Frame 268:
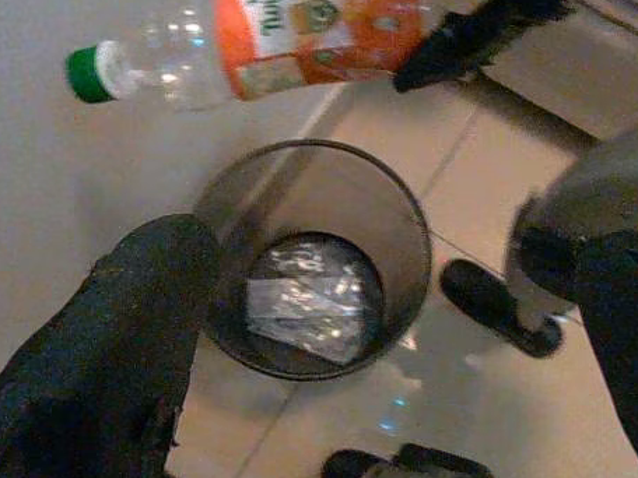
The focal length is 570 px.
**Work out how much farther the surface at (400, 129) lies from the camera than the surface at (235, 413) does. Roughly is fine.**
118 mm

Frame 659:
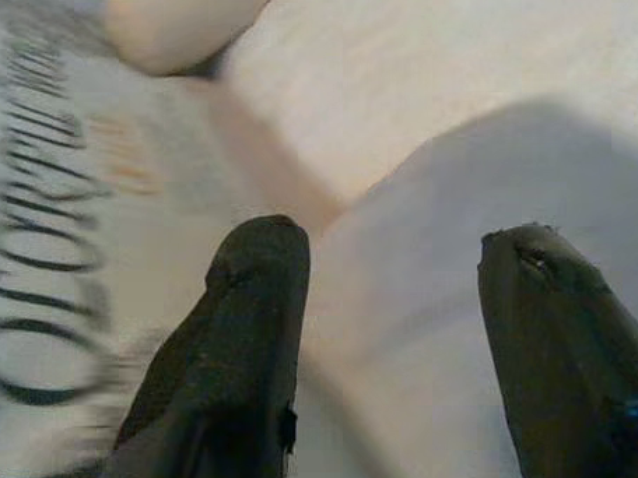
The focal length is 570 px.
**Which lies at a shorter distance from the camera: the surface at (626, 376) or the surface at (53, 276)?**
the surface at (626, 376)

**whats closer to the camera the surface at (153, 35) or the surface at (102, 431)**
the surface at (102, 431)

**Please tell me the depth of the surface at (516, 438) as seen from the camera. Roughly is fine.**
86 mm

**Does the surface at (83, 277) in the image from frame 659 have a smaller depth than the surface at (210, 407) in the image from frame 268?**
yep

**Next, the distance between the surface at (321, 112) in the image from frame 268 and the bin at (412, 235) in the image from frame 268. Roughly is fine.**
245 mm

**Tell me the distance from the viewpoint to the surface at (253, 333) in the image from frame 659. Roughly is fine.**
70 mm

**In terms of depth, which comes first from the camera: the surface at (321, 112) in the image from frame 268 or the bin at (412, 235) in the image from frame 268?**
the bin at (412, 235) in the image from frame 268

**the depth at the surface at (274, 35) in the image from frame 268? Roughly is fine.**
275 mm

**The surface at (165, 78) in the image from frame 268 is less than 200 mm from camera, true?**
nope

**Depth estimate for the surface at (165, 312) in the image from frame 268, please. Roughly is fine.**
79 mm

